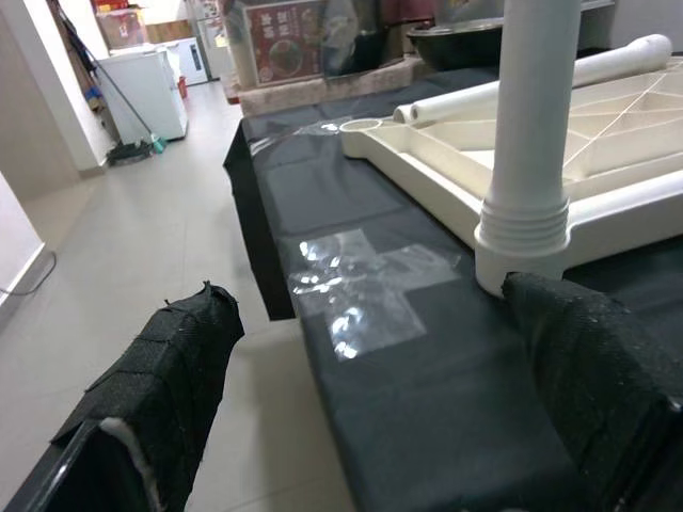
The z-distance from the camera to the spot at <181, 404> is 74 mm.
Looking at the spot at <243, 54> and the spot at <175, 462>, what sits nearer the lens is the spot at <175, 462>.
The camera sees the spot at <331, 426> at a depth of 223 mm.
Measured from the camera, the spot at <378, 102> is 814 mm away.
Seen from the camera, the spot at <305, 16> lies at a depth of 1135 mm.
